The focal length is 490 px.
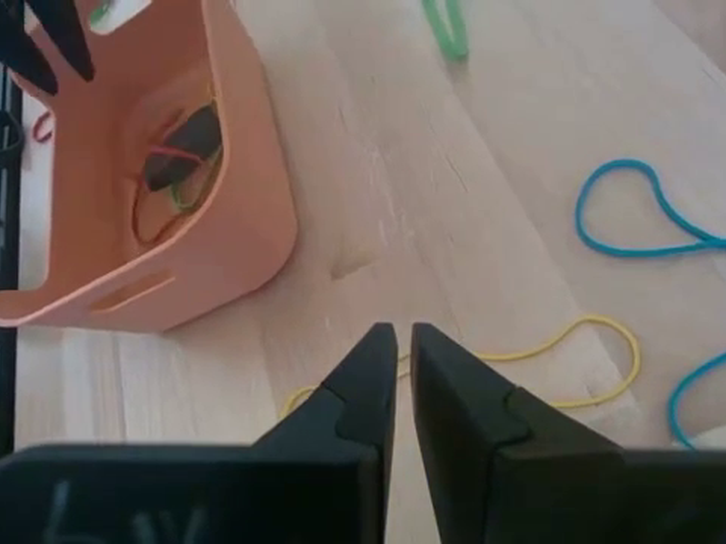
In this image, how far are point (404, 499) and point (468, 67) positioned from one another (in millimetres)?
209

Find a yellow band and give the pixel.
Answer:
[584,363]

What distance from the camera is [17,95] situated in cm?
44.7

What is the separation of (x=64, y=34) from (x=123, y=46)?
76 millimetres

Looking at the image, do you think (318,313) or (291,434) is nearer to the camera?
(291,434)

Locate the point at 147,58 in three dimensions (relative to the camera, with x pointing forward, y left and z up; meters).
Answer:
(0.316, 0.141, 0.140)

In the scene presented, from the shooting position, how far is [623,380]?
0.179 m

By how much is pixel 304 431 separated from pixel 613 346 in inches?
6.29

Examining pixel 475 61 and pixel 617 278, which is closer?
pixel 617 278

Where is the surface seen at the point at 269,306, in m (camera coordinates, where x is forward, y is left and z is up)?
(0.254, 0.048, -0.018)

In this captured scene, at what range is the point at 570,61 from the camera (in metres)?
0.232

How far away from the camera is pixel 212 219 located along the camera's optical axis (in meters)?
0.184

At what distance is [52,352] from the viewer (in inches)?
12.19

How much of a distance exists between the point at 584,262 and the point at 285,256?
0.135m

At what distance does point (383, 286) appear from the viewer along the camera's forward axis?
231 millimetres

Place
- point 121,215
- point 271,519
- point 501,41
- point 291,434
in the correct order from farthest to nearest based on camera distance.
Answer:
point 121,215 > point 501,41 > point 291,434 > point 271,519

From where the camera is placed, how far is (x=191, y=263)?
0.654 feet

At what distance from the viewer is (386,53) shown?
0.919 ft
